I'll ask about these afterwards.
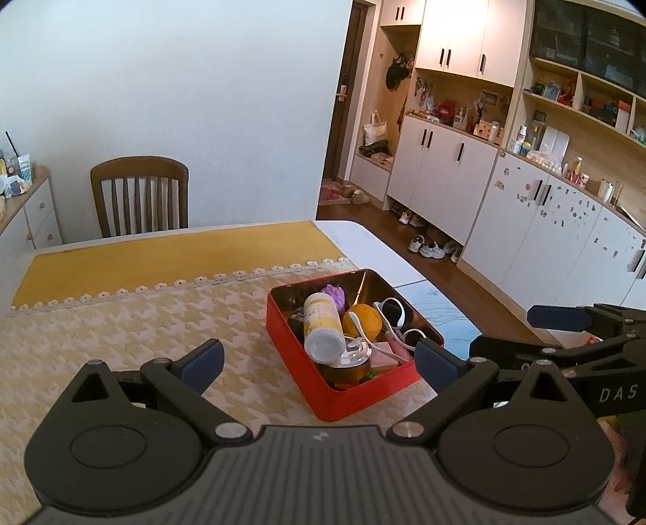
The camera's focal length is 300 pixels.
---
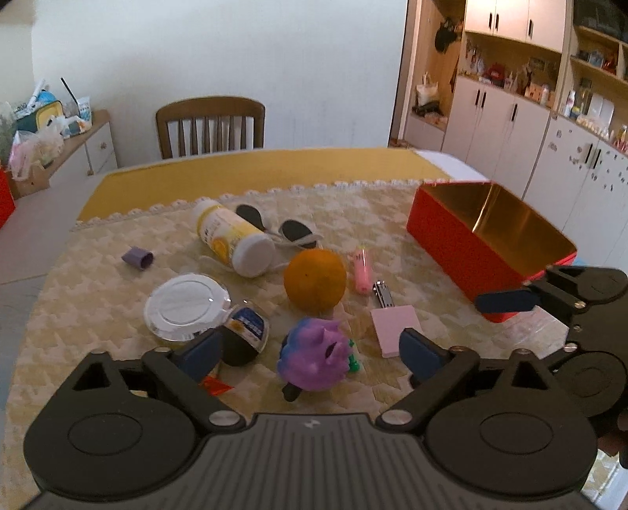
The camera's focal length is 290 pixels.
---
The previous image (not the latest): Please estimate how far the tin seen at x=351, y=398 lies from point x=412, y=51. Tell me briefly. approx 322.3 cm
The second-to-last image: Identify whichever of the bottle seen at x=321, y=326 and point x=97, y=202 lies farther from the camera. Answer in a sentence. Point x=97, y=202 sits farther back.
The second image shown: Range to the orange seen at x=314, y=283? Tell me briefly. Roughly 22.5 cm.
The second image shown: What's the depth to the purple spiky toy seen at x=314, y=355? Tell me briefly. 17.2 cm from the camera.
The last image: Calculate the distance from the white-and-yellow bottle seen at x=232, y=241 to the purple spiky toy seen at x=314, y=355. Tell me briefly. ~13.3 cm
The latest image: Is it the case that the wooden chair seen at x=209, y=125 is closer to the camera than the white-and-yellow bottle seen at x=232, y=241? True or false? false
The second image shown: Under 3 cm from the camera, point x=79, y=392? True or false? false
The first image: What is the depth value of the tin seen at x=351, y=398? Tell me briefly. 29.7 cm or so.
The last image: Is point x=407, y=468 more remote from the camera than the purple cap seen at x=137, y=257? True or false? false
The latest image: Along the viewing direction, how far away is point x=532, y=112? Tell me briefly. Roughly 141.5 cm.
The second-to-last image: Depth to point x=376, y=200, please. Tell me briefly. 290.0 cm from the camera.
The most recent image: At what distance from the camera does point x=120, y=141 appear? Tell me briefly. Close to 93.3 cm.
